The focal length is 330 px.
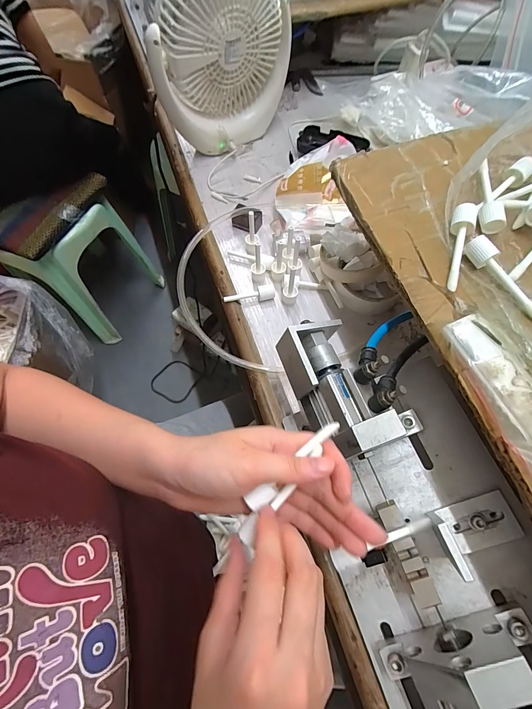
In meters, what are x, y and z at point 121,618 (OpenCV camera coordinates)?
(-0.087, 0.159, 0.198)

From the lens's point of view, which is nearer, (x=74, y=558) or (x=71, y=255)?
(x=74, y=558)

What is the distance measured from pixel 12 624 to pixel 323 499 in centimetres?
17.7

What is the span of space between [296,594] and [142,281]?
1.324m

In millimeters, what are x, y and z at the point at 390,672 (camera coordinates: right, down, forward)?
(94, 240, 248)

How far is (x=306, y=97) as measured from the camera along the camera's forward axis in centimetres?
61.2

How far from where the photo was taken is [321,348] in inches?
12.20

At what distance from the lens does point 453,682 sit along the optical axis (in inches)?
7.99

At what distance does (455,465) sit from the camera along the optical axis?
11.25 inches

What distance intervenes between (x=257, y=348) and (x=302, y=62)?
0.632 m

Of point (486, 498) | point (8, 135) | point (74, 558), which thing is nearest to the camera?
point (74, 558)

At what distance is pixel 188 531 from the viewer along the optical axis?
315mm

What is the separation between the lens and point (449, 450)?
0.957 feet

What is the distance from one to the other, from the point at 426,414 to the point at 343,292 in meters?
0.176

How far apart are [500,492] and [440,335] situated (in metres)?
0.141

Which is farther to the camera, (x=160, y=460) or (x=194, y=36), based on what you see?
(x=194, y=36)

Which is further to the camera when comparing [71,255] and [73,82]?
[73,82]

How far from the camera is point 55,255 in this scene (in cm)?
87.4

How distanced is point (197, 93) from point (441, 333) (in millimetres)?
475

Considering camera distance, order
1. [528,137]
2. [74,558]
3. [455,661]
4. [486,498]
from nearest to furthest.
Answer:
[74,558], [455,661], [486,498], [528,137]

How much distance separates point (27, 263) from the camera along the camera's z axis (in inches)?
33.96

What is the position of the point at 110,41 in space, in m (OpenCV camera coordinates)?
(-0.539, -1.086, 1.141)

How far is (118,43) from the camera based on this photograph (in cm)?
114.1
